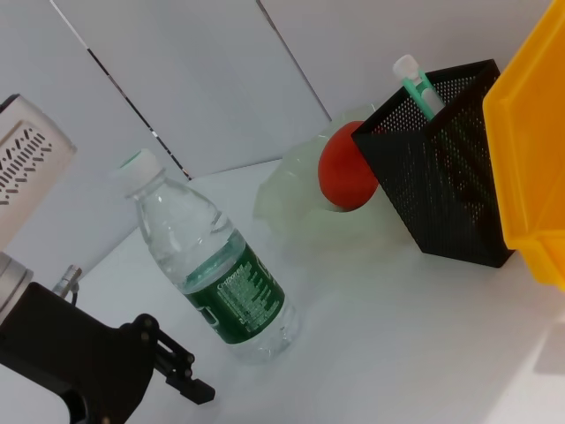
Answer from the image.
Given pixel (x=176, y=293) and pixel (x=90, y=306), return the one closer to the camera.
pixel (x=176, y=293)
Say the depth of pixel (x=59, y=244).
I'd say 0.869 m.
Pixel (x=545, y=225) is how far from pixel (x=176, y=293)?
Just about 0.432 m.
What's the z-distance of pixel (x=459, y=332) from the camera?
It's 0.318 m away.
